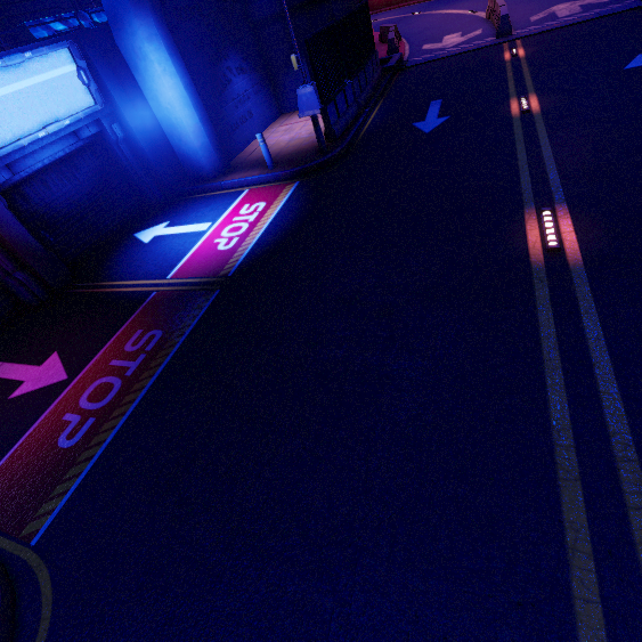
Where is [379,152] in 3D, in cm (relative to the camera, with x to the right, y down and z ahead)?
(169, -490, 1037)

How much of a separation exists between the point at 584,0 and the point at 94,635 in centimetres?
2681

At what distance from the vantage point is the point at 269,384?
5.28 meters

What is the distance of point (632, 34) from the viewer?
11.4 metres

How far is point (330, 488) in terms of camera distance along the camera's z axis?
157 inches

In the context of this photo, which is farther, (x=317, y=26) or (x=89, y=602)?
(x=317, y=26)

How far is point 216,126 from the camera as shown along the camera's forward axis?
12.5 metres

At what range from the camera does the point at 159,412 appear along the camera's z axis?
5.53m

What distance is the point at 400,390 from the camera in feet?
15.0

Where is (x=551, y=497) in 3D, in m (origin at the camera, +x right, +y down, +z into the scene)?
(2.09, 1.59, 3.33)

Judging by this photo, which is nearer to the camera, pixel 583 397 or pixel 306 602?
pixel 306 602

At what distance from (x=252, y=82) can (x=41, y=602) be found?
53.3 feet

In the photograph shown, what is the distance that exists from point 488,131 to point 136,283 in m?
9.67

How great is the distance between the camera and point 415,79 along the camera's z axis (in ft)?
49.2

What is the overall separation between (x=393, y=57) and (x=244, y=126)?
29.8 feet

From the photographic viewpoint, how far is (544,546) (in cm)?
310

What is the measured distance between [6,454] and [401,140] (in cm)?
1136

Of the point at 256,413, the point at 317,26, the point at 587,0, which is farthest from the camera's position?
the point at 587,0

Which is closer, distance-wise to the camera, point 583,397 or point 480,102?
point 583,397

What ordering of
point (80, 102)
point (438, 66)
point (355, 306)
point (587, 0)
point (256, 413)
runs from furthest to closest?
1. point (587, 0)
2. point (438, 66)
3. point (80, 102)
4. point (355, 306)
5. point (256, 413)

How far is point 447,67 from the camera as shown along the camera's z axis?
48.8 feet

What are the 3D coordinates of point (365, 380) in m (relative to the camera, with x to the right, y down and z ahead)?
(0.59, 0.77, 4.84)

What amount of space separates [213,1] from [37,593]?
52.9 ft
